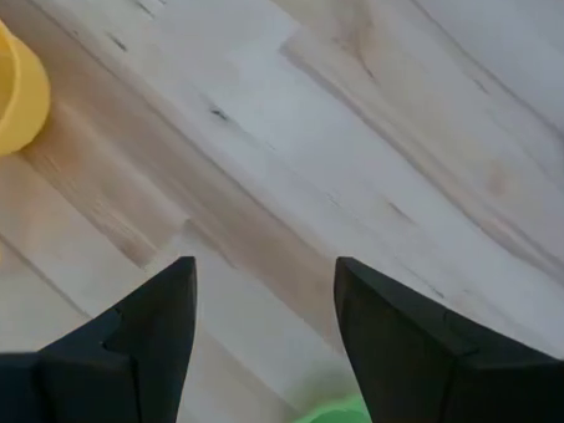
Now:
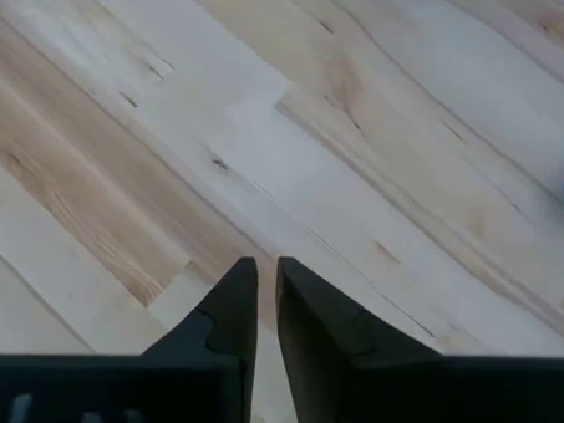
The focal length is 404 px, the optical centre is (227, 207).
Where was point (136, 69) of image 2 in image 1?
[125, 7]
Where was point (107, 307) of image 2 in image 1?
[100, 270]
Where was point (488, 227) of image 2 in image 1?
[507, 183]
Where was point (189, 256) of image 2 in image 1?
[187, 216]
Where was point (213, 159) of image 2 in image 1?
[212, 109]
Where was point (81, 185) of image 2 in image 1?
[67, 139]
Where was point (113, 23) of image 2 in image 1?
out of view
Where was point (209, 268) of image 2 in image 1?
[208, 228]
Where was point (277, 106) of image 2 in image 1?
[281, 50]
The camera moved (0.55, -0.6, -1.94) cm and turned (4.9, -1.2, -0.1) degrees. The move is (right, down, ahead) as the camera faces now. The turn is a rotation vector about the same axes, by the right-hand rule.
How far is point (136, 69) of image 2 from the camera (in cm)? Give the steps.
In image 1: (125, 7)
Lens distortion: small
With the camera's turn undone = (125, 7) rotated by (-4.9, 1.2, 0.1) degrees = (138, 49)
Parallax in y = 49 − 69 = -20 px
Pixels from centre = 49 − 207 = -158 px
Depth = (focal length × move down − pixels from centre × move ahead) / parallax = (404 × (-0.6) − (-158) × (-1.94)) / (-20) = (-242.4 − 306.52) / (-20) = -548.92 / (-20) = 27.4 cm
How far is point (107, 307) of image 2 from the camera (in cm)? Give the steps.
In image 1: (100, 270)
Lens distortion: small
With the camera's turn undone = (100, 270) rotated by (-4.9, 1.2, 0.1) degrees = (107, 305)
Parallax in y = 305 − 307 = -2 px, too small to triangulate
Depth by eye ≈ 26.4 cm
